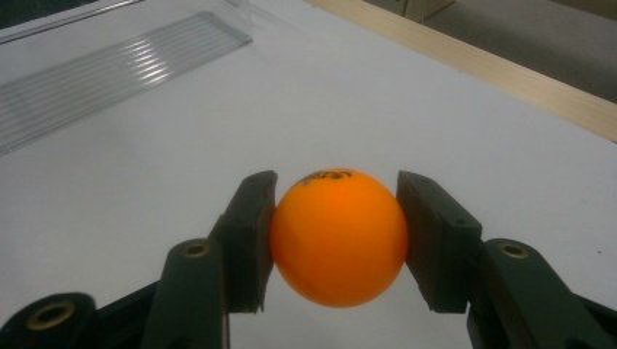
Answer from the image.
Range to pixel 546,77 (m)? Number only.
=> 0.345
Can you tell me whether pixel 459,214 or the tray near 109,69 is closer to the camera?
=> pixel 459,214
What's the depth of the orange ball near 336,236 in this frame (m)? Number only.
=> 0.072
